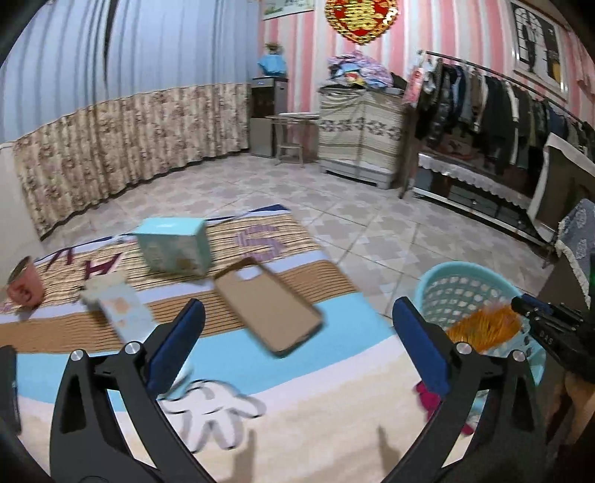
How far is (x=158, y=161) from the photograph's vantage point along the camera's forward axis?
2.026m

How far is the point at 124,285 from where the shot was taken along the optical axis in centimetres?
21.5

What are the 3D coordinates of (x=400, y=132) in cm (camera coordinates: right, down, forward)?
(87.1, -87.6, 166.4)

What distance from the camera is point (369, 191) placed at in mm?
1891

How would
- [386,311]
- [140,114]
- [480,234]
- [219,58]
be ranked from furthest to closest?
1. [219,58]
2. [140,114]
3. [480,234]
4. [386,311]

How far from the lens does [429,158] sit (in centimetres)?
162.9

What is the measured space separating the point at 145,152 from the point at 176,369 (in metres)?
2.501

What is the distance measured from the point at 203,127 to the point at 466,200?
2807 mm

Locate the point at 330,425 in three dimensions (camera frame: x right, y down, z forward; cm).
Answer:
(2.9, 16.2, 14.6)

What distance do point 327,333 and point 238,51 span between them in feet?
10.268

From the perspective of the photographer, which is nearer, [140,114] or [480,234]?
[480,234]

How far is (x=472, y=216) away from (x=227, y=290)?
2111mm

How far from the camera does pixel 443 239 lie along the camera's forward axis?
1296 millimetres

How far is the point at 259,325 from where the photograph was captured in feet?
0.778

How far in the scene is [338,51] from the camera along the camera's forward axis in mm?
1882

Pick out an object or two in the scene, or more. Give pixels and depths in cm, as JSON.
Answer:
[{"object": "brown phone case", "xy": [267, 306], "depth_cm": 26.1}, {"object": "patterned blanket", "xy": [319, 420], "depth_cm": 15.1}]

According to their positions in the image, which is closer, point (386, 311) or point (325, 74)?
point (386, 311)

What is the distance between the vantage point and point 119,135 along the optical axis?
1.532 m
